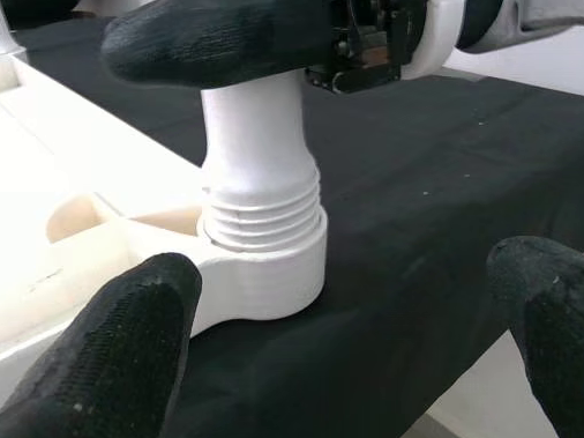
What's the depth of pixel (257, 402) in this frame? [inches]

Depth: 8.6 inches.

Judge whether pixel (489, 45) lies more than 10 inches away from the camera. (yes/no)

No

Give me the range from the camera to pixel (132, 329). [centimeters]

It's 7.3 centimeters away.

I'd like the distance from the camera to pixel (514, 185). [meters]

0.359 meters or so.

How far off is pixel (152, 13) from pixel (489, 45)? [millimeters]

It's about 122 millimeters.

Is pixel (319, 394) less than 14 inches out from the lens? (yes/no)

Yes

